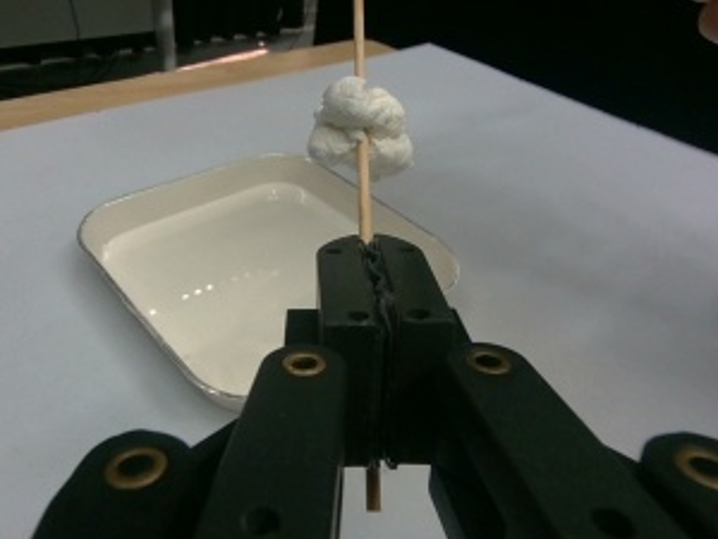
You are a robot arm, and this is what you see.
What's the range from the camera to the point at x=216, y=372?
approx. 21.3 centimeters
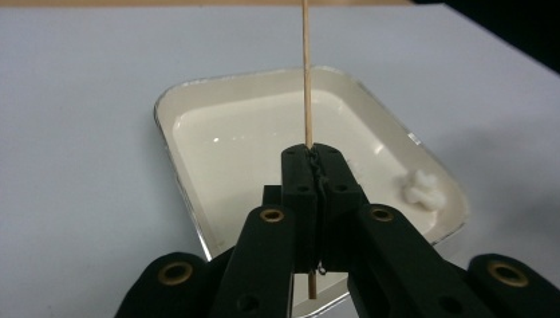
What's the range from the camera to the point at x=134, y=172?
approx. 15.8 centimeters
